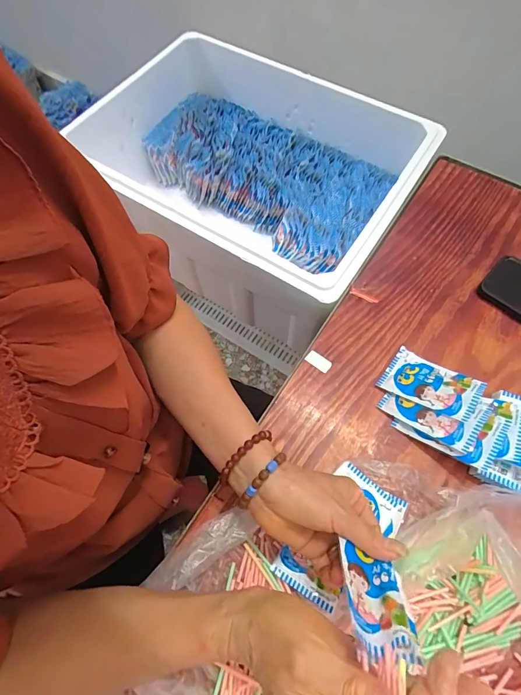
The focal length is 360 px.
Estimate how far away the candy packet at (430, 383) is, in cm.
43.4
